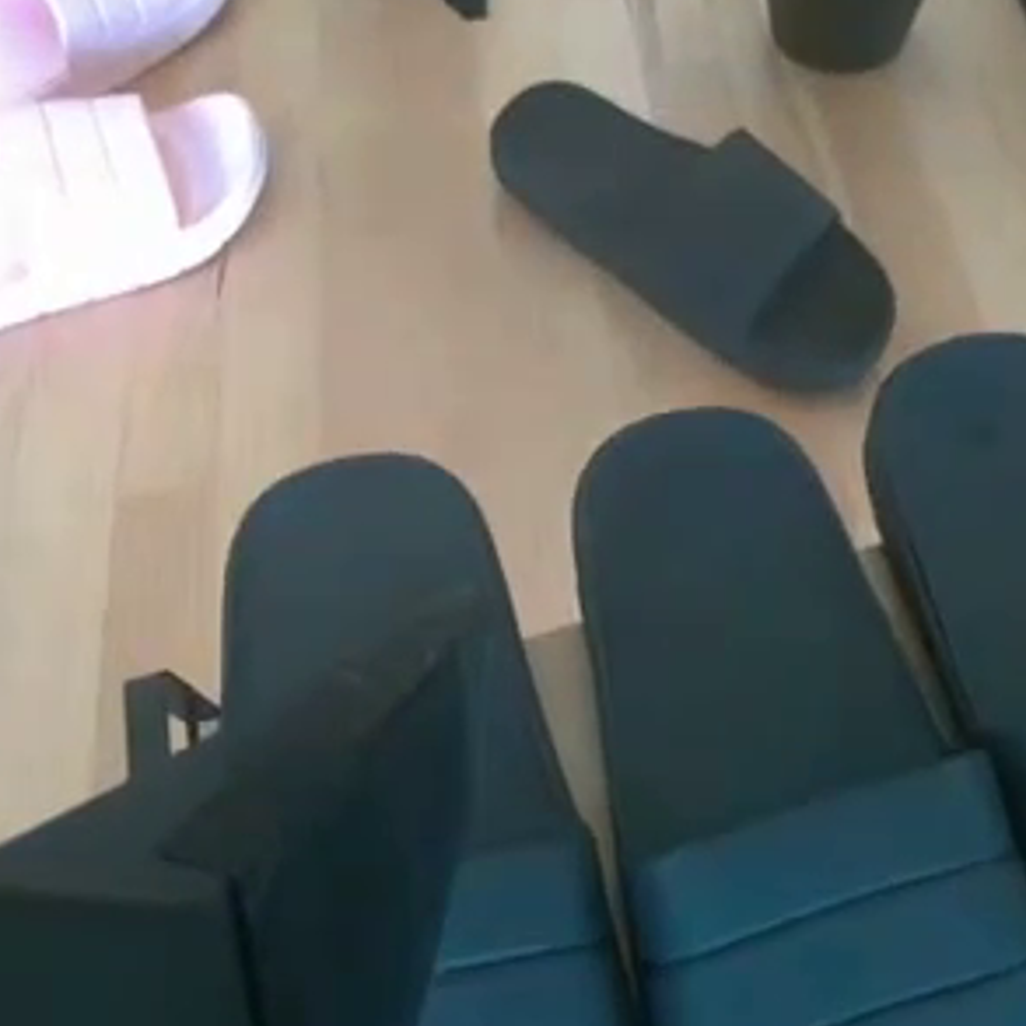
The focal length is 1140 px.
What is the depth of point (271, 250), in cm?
59.5
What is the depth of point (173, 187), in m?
0.581
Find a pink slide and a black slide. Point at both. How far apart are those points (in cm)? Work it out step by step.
Pink slide: at (89, 5), depth ≈ 61.8 cm
Black slide: at (835, 926), depth ≈ 20.9 cm
Difference across the image ≈ 48.8 cm
Depth difference = 61.8 - 20.9 = 40.9 cm
Straight-line distance = sqrt(difference across the image^2 + depth difference^2) = sqrt(48.8^2 + 40.9^2) = 63.7 cm
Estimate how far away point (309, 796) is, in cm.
6.9
